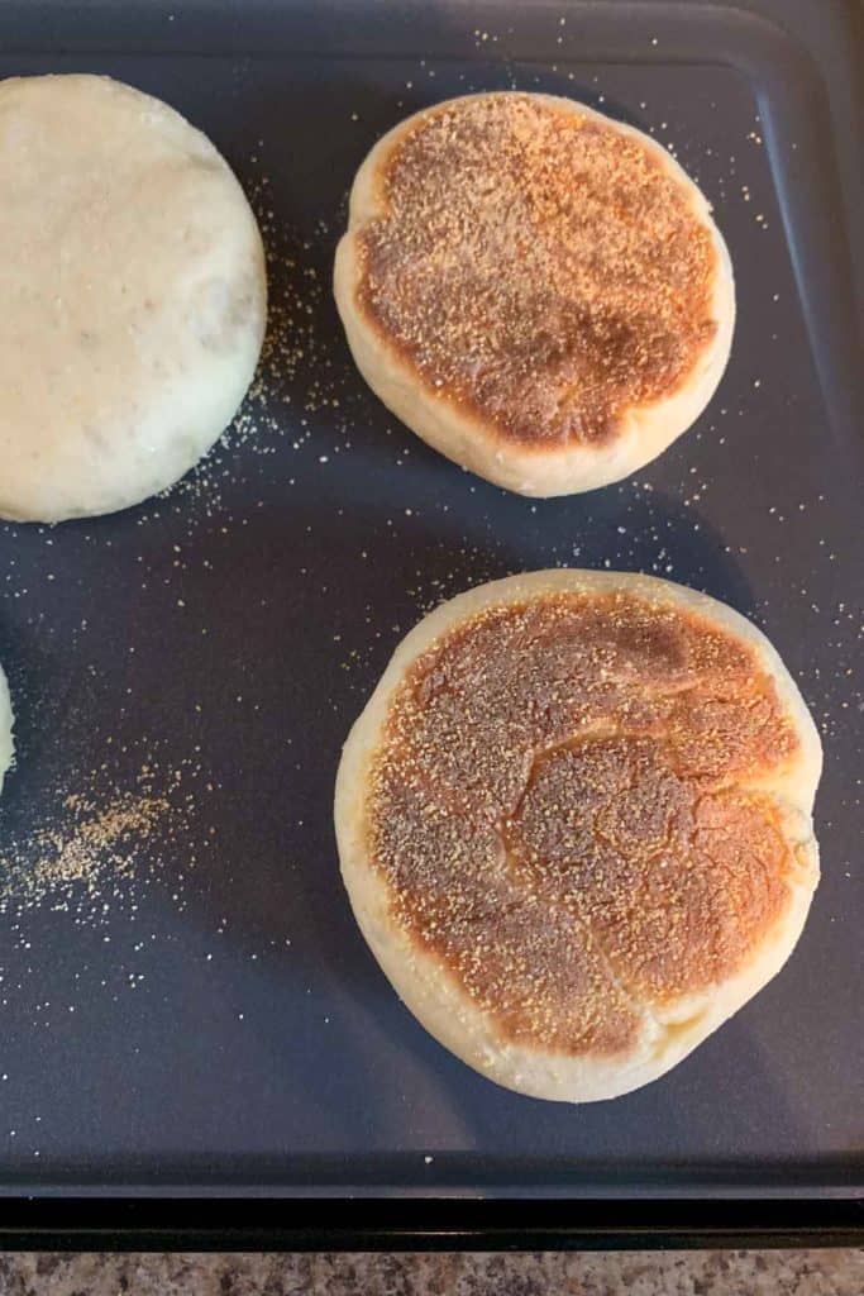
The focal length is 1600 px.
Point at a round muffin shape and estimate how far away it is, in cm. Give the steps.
Pixel: (581, 827)
Opposite edges: (542, 1095), (615, 575)
Apparent span = √((615 − 542)² + (1095 − 575)²) = 525 px
True span ≈ 10.0 cm
Distance from the camera = focal length × true span ÷ apparent span = 1600 × 10.0 ÷ 525 = 30.5 cm
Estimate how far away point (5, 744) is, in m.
0.33
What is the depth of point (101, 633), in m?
0.34
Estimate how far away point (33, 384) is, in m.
0.32
